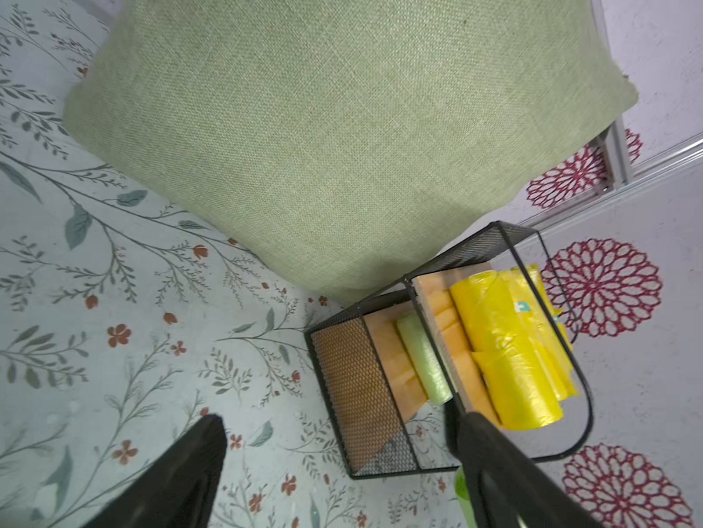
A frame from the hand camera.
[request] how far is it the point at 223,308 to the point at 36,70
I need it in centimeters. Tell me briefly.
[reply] The 3D distance between the point at 223,308 and the point at 36,70 comes to 25.8 cm.
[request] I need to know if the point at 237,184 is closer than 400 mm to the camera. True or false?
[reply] True.
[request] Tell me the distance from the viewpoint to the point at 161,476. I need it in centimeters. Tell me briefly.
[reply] In camera coordinates, the point at 161,476 has a depth of 7.1 cm.
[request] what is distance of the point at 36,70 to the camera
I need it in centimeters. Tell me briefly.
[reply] From the viewpoint of this photo, the point at 36,70 is 25.9 cm away.
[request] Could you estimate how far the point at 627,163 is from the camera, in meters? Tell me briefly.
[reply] The camera sees the point at 627,163 at a depth of 0.581 m.
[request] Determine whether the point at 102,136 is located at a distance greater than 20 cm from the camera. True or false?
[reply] True.
